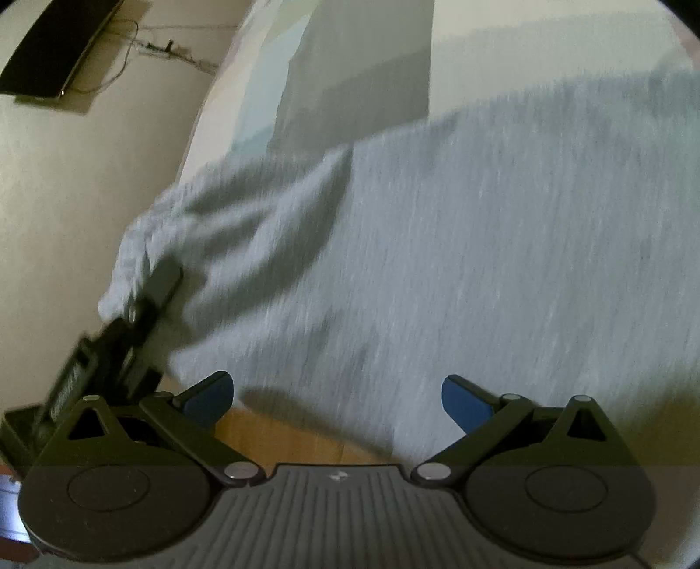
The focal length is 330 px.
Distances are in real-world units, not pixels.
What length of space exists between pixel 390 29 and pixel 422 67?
84 millimetres

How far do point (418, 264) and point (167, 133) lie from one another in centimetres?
156.9

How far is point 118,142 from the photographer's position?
109.9 centimetres

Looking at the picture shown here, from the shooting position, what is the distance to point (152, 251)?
192 millimetres

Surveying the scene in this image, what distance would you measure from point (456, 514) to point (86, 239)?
1590 millimetres

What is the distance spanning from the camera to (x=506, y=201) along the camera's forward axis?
0.136 metres

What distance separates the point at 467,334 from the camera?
0.147 m

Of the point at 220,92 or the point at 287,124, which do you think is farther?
the point at 220,92

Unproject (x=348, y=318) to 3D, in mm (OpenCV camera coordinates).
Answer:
(5, 10, 200)

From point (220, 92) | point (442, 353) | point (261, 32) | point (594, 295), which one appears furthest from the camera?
point (220, 92)

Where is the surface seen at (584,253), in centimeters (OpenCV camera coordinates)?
(10.1, -2.0, 10.7)

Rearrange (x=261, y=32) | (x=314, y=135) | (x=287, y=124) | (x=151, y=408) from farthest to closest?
1. (x=261, y=32)
2. (x=287, y=124)
3. (x=314, y=135)
4. (x=151, y=408)

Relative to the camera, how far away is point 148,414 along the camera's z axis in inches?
2.94

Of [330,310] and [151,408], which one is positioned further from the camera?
[330,310]

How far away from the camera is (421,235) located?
17.4 cm

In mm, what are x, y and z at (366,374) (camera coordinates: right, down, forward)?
(15, 42, 188)

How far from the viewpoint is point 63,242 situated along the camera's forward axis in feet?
3.391

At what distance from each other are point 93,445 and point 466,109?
0.704 ft

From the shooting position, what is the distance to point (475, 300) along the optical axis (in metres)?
0.146

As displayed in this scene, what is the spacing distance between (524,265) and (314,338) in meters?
0.130

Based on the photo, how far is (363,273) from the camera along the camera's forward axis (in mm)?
200

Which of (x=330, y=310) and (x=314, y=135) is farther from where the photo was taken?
(x=314, y=135)

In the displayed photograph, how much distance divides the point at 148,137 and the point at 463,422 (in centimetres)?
163.9
